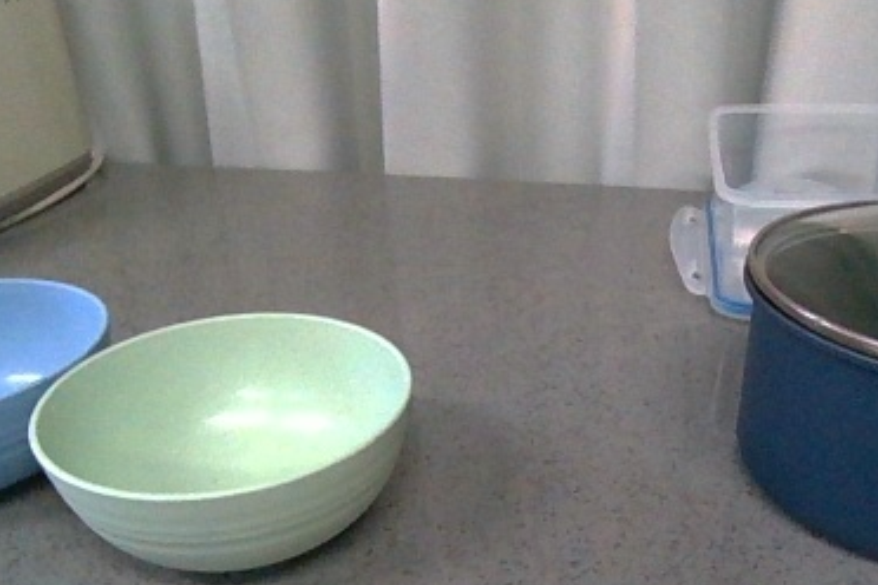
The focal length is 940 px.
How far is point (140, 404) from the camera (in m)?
0.389
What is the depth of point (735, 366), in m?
0.497
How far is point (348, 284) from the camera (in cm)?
58.9
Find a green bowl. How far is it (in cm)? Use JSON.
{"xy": [218, 444], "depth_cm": 40.6}
